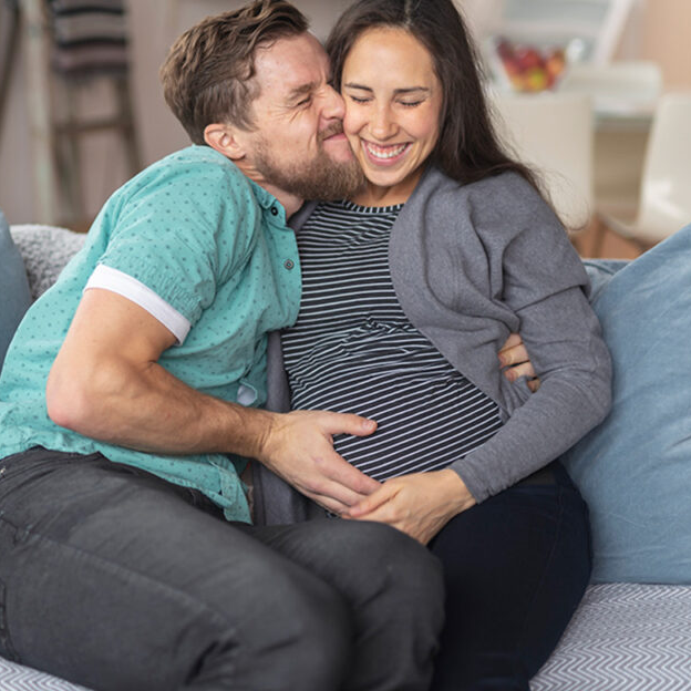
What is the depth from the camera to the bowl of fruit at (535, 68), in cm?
412.9
